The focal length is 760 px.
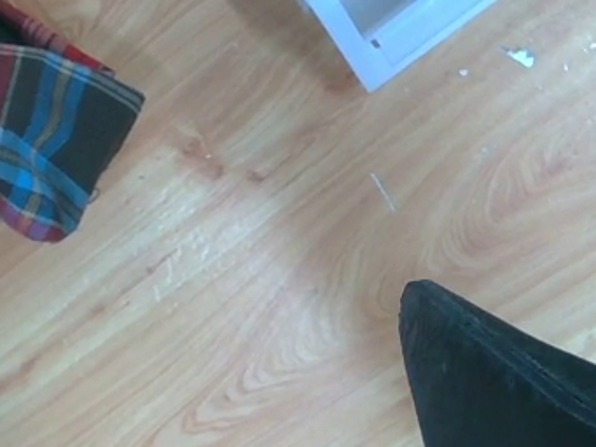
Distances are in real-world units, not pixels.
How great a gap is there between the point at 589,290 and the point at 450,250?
0.07 meters

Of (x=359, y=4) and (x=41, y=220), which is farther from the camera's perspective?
(x=359, y=4)

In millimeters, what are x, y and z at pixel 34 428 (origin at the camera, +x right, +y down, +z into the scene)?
(-153, 119, 425)

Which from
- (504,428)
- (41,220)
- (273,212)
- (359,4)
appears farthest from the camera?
(273,212)

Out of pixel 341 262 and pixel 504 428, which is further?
pixel 341 262

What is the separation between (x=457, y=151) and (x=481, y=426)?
0.29 metres

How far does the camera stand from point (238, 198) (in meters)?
0.40

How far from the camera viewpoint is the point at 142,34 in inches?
15.23

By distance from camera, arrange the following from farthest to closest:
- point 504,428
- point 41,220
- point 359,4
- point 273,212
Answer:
point 273,212 > point 359,4 > point 41,220 > point 504,428

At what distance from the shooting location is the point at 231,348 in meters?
0.41

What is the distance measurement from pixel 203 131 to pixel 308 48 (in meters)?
0.07

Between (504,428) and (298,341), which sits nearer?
(504,428)

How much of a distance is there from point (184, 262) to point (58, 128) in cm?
12.7

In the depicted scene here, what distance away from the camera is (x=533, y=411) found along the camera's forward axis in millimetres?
96

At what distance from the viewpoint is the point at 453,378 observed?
0.12 metres

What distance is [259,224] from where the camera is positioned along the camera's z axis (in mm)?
403

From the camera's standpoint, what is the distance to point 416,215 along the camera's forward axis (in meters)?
0.40

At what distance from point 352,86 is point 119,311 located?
17.4 cm

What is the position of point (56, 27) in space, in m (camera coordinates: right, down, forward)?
(-0.128, -0.105, 0.384)

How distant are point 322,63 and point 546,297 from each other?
6.46 inches

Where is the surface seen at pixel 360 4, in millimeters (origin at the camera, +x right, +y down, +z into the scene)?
(30, -109, 378)

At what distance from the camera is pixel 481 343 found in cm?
11.3

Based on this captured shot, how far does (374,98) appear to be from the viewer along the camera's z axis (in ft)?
1.28
